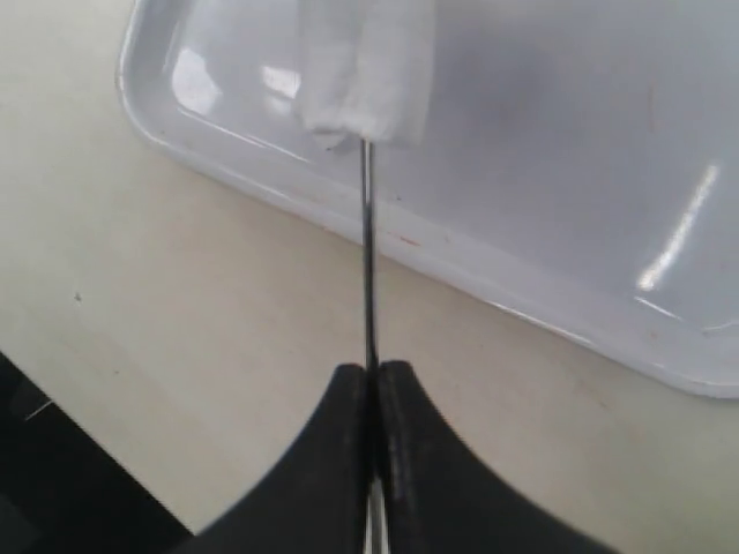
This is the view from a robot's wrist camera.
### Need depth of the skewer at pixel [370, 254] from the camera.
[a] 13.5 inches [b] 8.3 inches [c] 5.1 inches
[b] 8.3 inches

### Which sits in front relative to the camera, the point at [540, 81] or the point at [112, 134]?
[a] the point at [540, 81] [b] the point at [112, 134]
[a] the point at [540, 81]

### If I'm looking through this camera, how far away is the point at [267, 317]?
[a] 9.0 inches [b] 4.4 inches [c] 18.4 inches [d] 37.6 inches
[a] 9.0 inches

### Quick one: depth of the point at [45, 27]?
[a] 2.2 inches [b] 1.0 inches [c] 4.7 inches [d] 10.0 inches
[d] 10.0 inches

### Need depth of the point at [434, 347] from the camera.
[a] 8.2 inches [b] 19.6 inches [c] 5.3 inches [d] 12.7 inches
[a] 8.2 inches

